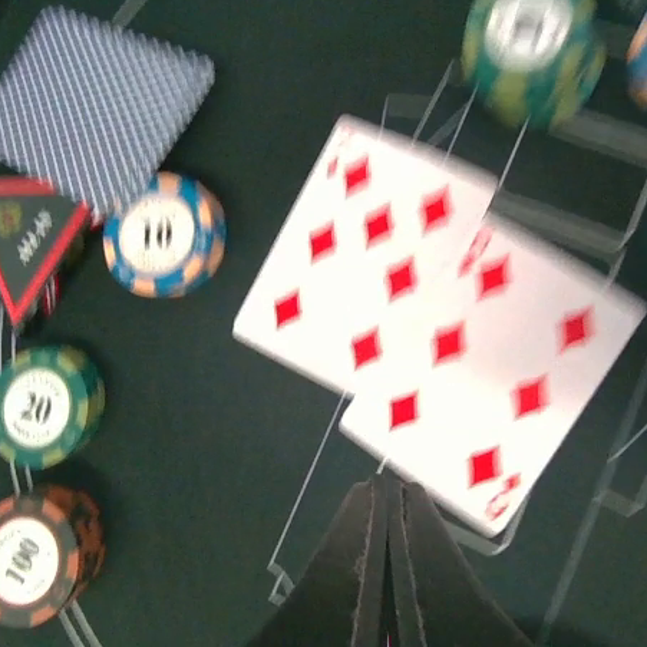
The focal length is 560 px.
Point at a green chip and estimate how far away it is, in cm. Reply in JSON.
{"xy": [43, 408], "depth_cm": 19.2}
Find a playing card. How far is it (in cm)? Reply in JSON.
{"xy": [388, 210], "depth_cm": 19.4}
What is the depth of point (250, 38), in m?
0.214
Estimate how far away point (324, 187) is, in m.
0.199
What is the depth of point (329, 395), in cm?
18.9
